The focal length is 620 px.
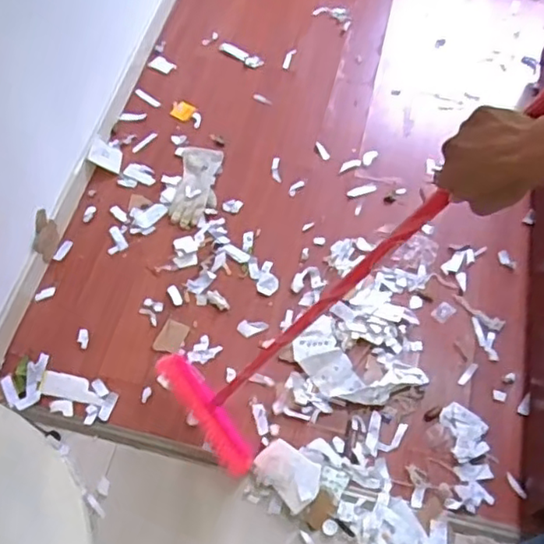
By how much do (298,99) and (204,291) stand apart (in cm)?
75.3

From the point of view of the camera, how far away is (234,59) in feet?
6.983

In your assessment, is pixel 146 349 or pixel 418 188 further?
pixel 418 188

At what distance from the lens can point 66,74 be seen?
6.555 feet

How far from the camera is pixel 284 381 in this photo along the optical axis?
152.8cm

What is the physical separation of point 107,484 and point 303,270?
2.483 feet

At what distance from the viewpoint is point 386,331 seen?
1.619m

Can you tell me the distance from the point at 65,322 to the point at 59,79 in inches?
33.38

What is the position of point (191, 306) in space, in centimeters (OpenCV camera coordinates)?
(-21.6, 9.3, 164.1)

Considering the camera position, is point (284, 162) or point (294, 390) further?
point (284, 162)

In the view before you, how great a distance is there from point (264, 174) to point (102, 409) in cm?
85.9

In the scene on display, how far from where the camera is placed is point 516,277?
1.734 m

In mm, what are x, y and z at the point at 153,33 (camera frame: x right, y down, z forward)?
(-403, -802, 2133)

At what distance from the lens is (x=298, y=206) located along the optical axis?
6.026 feet

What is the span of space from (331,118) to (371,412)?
38.85 inches

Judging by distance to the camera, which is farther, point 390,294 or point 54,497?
point 390,294

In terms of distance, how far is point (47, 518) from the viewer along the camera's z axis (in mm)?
1286

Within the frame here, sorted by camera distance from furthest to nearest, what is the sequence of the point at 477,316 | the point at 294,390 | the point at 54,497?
the point at 477,316, the point at 294,390, the point at 54,497

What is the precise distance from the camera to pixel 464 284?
1710 mm

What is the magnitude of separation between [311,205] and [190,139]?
443mm

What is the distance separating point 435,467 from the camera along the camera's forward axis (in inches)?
56.43

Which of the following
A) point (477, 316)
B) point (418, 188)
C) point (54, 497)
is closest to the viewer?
point (54, 497)

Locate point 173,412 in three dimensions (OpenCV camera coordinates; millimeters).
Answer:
(-240, 343, 1475)
